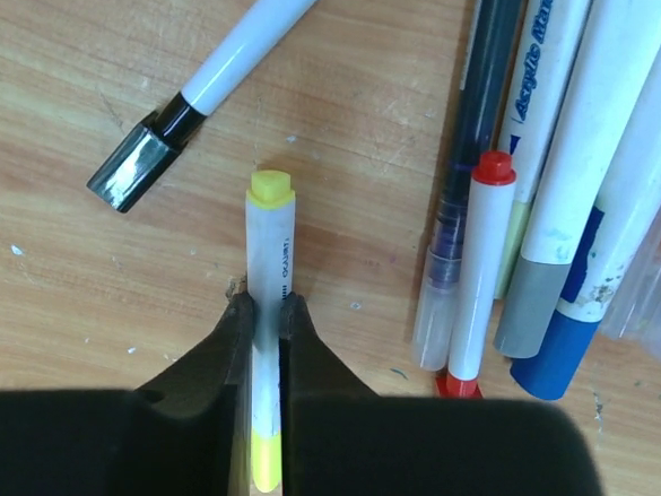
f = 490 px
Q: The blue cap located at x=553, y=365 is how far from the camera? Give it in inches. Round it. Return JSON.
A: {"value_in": 6}
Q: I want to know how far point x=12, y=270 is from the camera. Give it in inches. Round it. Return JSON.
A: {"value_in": 6}
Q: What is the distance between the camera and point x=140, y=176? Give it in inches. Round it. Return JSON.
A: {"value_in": 5}
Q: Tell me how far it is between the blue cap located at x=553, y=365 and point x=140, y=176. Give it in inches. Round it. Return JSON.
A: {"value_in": 5}
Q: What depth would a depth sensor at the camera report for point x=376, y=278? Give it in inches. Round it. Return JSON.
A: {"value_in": 6}
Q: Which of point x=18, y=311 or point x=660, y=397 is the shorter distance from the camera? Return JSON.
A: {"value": "point x=18, y=311"}
